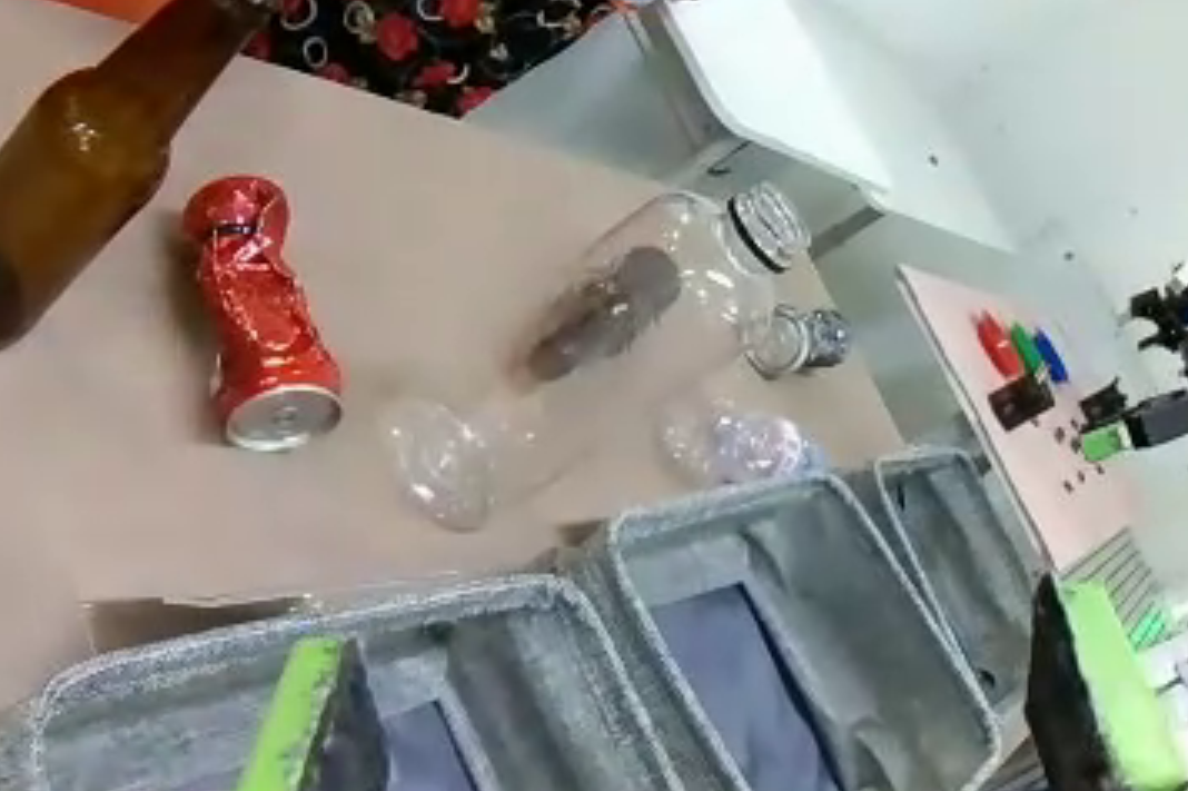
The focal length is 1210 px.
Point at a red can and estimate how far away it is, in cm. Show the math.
Location: (258, 312)
Edges: (207, 322), (309, 303)
Size in pixels = sqrt((309 - 207)^2 + (322 - 303)^2) = 104 px
True size ≈ 4.6 cm
Depth = focal length * true size / size in pixels = 1210 * 4.6 / 104 = 53.5 cm
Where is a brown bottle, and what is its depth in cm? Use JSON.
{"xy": [88, 171], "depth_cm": 36.8}
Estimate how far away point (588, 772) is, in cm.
50.5
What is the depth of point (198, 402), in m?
0.506
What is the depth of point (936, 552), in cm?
109.2
